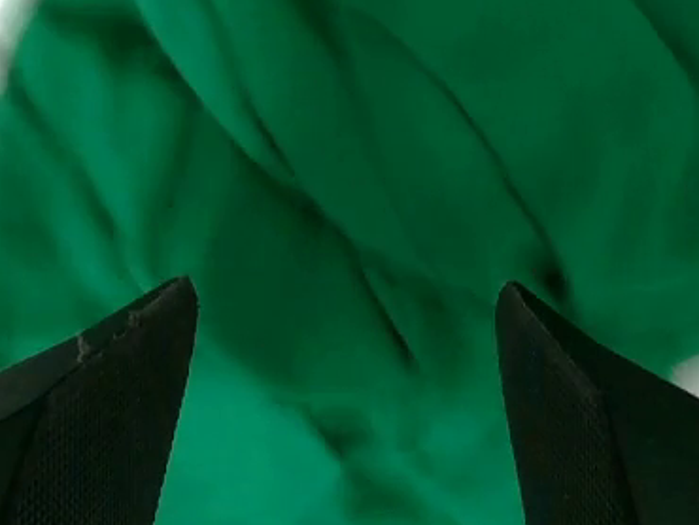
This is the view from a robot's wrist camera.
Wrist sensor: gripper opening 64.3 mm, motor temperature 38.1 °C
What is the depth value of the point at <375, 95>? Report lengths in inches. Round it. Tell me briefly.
6in or so.
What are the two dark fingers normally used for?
They are used for gripping and holding objects.
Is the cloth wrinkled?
Yes, the cloth has several folds and creases.
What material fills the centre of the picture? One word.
Fabric
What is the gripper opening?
The gripper opening is 64.3 mm.
